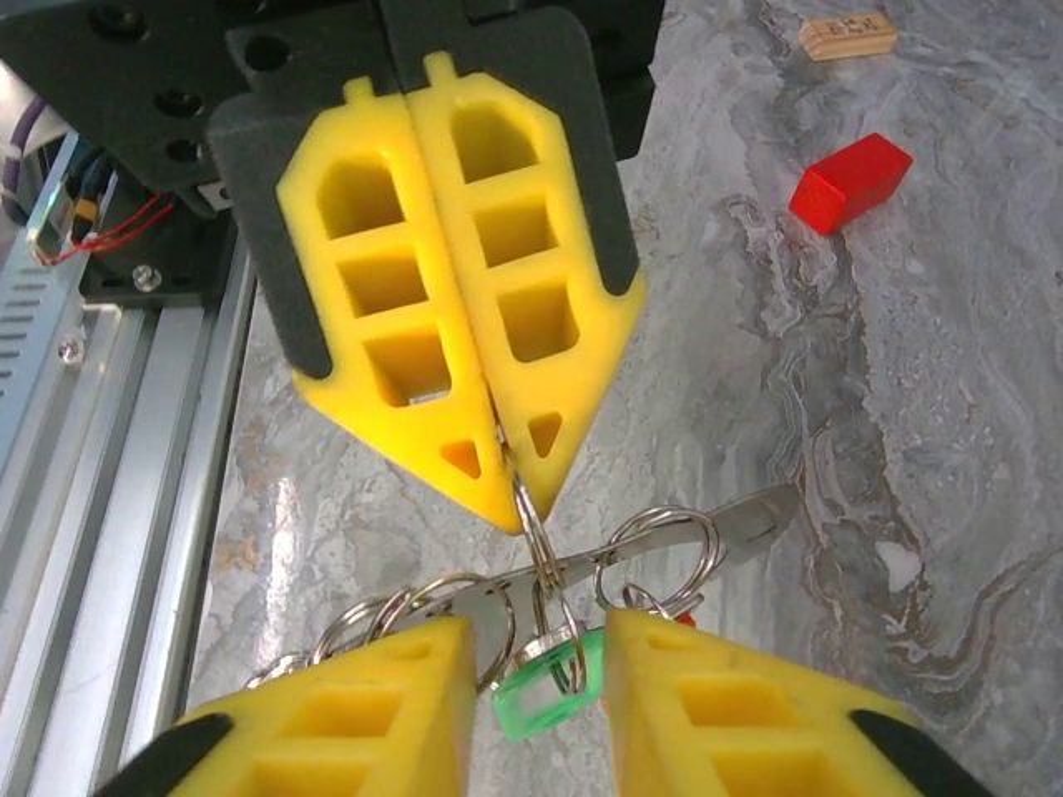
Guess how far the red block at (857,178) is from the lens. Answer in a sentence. The z-distance from the camera to the red block at (857,178) is 35.5 centimetres.
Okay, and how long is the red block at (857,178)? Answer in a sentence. Measured along its longest side, the red block at (857,178) is about 6.8 centimetres.
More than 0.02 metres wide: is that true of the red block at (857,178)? Yes
